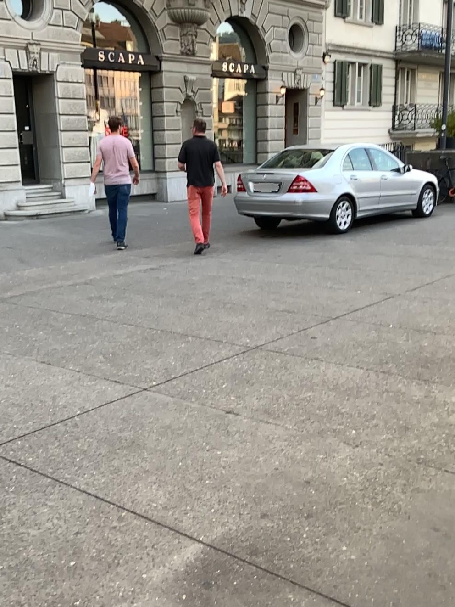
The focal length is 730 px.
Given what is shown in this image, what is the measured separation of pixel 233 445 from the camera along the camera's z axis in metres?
3.59

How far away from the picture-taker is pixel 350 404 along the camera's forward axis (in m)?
4.09

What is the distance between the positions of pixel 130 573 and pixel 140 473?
808 mm

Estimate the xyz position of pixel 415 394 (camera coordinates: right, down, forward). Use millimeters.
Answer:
(1071, 514, 4196)

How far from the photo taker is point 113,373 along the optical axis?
4.73 m

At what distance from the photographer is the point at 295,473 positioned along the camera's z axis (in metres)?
3.27

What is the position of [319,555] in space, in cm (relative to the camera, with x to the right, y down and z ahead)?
(33, 90, 261)

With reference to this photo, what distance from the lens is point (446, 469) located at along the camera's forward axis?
324 cm

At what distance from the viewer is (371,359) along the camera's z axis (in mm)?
4855

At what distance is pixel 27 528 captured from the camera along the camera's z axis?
9.25 feet

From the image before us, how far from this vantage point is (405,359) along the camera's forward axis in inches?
190

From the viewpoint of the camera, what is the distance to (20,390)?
443 centimetres

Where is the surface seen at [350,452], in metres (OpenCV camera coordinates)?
(0.58, 0.70, 3.46)
